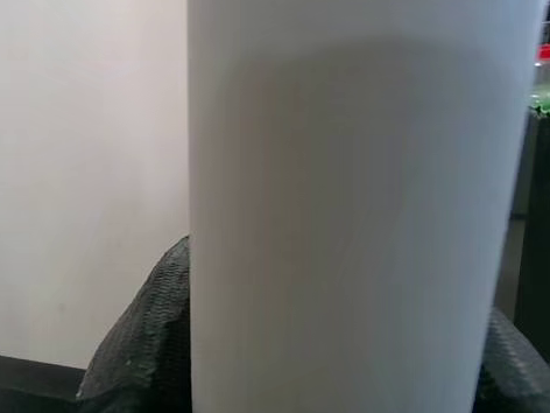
If I'm looking through this camera, how far away is point (295, 2) in centimeters? I'd say 4.8 cm.
Please determine how far apart point (351, 155) and point (371, 43) are. (Unit: centimeters) Around 1.1 cm, point to point.
distance from camera to point (371, 43) in centimeters? Looks like 4.7 cm.
Camera-to-point (456, 196) range in centimeters? Somewhere near 5.3 cm.
Work out how far point (509, 376) is from the camera's viewpoint. (Unit: centimeters) I'd estimate 6.2 cm.
Point (295, 2) is how far from point (436, 187) in centimeters? roughly 2.5 cm
Find the depth of point (436, 187). (Unit: centimeters) 5.2 cm.
